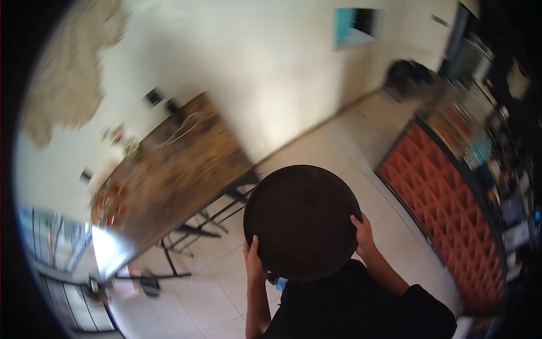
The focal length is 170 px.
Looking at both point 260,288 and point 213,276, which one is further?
point 213,276

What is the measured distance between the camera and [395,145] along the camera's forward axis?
1194 mm

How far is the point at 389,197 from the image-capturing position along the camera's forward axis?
1452mm

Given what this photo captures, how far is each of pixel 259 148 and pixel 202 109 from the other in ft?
2.970

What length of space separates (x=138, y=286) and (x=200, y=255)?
103.5cm

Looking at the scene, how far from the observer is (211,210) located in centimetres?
145.2

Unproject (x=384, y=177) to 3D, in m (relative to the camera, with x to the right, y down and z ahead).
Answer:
(0.998, 0.069, 1.494)

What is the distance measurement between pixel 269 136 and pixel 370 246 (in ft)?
4.353

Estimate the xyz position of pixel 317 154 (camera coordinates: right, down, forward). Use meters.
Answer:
(0.341, -0.155, 1.663)

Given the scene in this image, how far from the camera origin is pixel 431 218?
115.0 cm

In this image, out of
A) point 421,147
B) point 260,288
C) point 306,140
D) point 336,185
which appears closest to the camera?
point 260,288

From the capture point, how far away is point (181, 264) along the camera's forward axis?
4.306 feet

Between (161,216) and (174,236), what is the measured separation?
0.942 m

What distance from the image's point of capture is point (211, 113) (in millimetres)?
758

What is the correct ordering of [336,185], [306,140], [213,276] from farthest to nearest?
[306,140] > [213,276] > [336,185]

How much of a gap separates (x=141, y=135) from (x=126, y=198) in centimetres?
35.2

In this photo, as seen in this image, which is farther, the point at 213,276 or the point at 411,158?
the point at 213,276

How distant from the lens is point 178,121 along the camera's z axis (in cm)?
75.0

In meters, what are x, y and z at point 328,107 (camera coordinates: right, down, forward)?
(0.490, -0.679, 1.722)

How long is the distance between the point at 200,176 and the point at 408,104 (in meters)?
2.469

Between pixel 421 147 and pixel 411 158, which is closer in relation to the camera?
pixel 421 147

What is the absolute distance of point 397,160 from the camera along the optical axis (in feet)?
4.073

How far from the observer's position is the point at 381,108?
199.7cm
